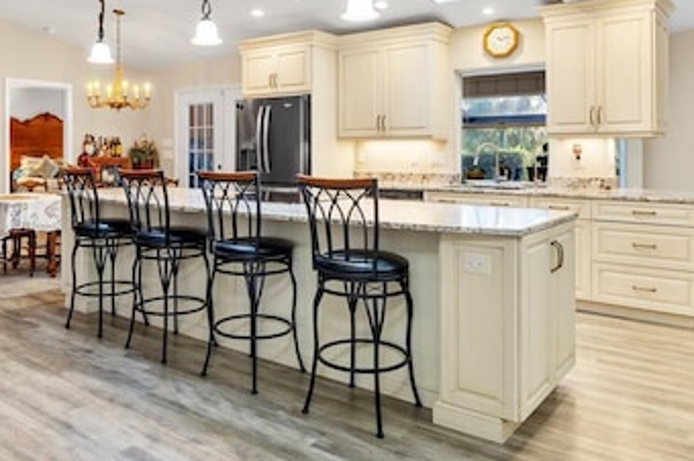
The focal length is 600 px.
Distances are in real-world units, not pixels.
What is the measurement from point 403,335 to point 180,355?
1381 mm

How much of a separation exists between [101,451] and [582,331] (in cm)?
308

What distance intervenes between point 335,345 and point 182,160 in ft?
18.9

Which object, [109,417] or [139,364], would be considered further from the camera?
[139,364]

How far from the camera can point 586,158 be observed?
210 inches

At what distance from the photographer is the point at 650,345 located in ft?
12.8

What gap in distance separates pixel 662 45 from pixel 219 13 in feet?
13.3

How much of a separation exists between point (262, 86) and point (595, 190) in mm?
3429

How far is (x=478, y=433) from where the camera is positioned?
2.64m

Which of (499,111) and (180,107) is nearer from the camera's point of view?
(499,111)

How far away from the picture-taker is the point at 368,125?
598 centimetres

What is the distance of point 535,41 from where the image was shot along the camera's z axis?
5447 millimetres

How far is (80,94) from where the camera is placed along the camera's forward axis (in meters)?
7.74

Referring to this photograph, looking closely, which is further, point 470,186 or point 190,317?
point 470,186

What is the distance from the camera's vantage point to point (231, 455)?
244 cm

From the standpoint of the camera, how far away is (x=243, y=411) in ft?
9.36

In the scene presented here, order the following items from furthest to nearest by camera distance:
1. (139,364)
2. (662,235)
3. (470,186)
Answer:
(470,186)
(662,235)
(139,364)

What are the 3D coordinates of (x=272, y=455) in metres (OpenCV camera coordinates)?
(-0.30, 0.87, 2.45)

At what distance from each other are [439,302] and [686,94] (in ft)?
14.8

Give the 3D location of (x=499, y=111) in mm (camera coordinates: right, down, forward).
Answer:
(1484, -1189, 5876)

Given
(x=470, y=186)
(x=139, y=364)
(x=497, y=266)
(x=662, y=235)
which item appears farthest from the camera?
(x=470, y=186)

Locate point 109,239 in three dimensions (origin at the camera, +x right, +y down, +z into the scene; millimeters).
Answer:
(-1641, 52, 4091)

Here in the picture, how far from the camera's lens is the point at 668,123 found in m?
5.94
